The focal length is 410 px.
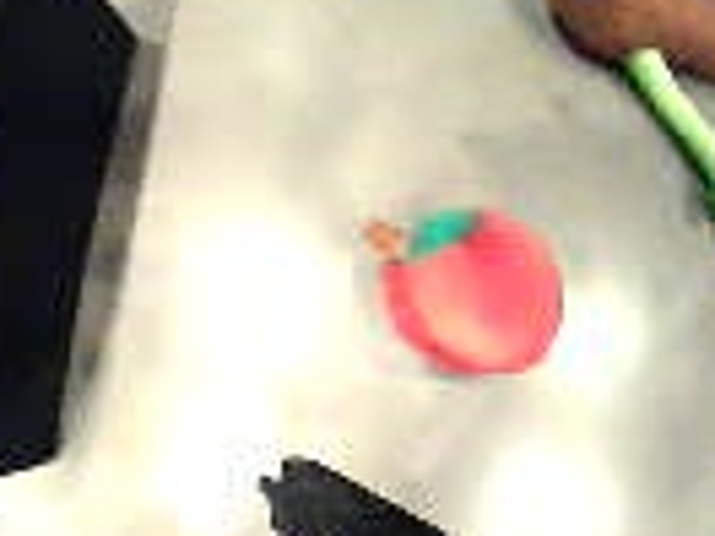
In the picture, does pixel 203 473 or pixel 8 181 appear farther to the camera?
pixel 203 473

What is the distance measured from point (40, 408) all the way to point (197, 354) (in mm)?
118

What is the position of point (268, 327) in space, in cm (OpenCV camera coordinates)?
(-5.2, 3.5, 24.3)

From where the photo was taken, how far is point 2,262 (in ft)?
0.56

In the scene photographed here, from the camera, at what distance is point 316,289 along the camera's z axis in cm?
24.9

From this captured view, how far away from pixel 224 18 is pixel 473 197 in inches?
9.05

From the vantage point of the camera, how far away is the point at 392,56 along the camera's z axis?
0.961 feet

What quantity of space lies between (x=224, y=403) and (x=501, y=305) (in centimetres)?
16.1

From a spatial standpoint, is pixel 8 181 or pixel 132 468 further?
pixel 132 468

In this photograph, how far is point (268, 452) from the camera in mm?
223

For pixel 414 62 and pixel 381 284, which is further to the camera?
pixel 414 62

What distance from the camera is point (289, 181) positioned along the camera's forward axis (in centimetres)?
26.7

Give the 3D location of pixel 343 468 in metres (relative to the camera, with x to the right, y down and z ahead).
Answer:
(-0.002, 0.112, 0.222)

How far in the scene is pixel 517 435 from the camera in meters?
0.23

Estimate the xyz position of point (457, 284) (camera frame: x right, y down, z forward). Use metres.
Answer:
(0.042, 0.006, 0.182)

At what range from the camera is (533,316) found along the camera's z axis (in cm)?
19.4

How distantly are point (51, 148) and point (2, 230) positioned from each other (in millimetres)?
66

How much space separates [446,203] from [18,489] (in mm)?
374

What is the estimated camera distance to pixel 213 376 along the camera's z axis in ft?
0.77

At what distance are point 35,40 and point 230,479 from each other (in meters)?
0.30

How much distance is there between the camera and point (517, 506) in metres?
0.22
